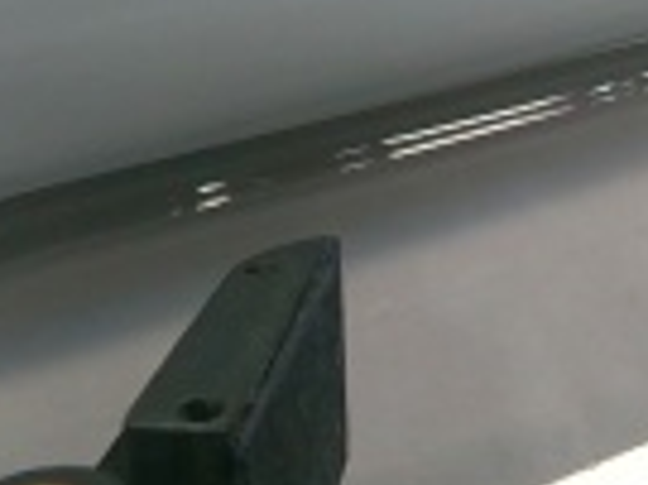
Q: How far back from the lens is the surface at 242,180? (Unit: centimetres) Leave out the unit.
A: 15.3
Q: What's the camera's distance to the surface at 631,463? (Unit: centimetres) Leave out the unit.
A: 13.0
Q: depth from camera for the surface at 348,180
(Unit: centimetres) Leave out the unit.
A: 15.6
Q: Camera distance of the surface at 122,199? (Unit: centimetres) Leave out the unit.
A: 14.9
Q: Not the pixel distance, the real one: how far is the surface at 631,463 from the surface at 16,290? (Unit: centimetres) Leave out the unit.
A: 8.3
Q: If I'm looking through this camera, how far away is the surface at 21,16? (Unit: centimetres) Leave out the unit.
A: 12.0
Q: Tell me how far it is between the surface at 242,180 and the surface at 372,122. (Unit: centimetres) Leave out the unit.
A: 2.1
